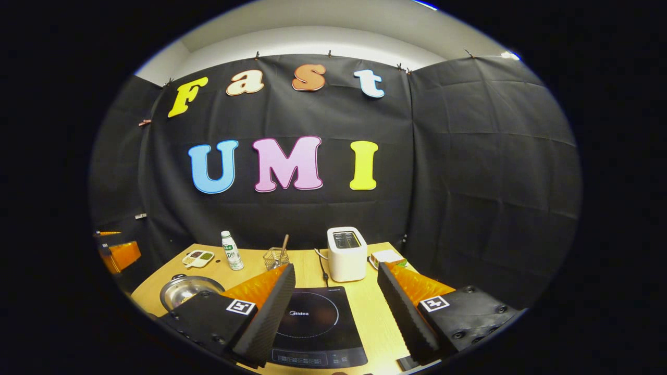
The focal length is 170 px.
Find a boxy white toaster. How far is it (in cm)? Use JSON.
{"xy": [346, 254], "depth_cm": 50.8}
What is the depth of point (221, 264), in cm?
59.9
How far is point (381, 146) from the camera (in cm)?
97.7
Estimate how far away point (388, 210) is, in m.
1.048
